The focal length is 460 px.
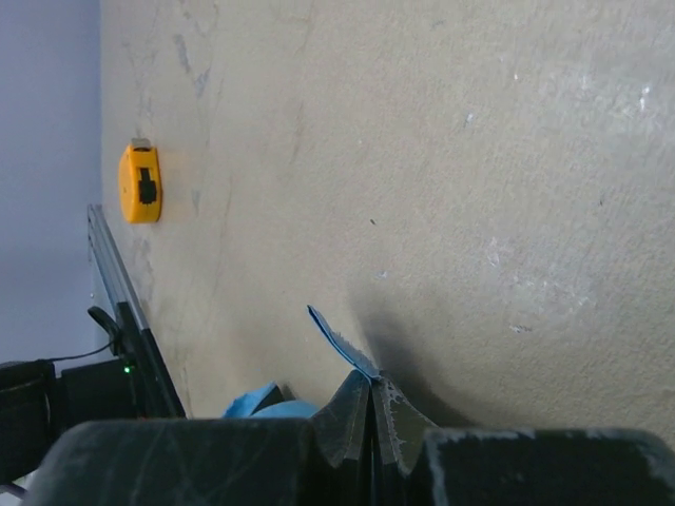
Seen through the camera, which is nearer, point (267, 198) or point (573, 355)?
point (573, 355)

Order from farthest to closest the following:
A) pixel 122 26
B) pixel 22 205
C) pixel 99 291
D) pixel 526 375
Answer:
pixel 99 291 → pixel 22 205 → pixel 122 26 → pixel 526 375

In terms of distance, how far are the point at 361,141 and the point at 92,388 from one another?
0.38m

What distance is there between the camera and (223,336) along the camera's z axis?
28.7cm

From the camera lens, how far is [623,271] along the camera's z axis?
8.8 centimetres

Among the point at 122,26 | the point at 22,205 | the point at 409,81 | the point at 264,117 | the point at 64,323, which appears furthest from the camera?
the point at 64,323

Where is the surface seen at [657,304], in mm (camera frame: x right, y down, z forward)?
(62, 10, 83)

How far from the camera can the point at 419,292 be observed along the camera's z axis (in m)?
0.14

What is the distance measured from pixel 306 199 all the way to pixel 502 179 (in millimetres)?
95

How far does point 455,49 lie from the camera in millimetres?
119

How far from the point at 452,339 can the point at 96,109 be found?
0.59m

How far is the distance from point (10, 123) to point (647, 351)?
2.135ft

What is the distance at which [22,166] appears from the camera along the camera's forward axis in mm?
577

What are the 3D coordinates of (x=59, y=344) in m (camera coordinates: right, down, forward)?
(-0.424, 0.140, 0.735)

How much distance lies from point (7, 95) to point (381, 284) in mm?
561

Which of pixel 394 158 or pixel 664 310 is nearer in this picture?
pixel 664 310

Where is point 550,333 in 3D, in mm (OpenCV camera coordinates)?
(50, 19, 103)

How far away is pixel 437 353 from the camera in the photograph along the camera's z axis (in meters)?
0.14

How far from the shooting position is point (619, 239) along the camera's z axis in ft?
0.29

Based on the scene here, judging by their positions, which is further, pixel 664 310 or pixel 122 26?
pixel 122 26

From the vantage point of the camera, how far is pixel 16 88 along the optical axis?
1.742ft

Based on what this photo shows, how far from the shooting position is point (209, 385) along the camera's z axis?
320 millimetres

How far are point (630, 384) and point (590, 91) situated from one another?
61 mm
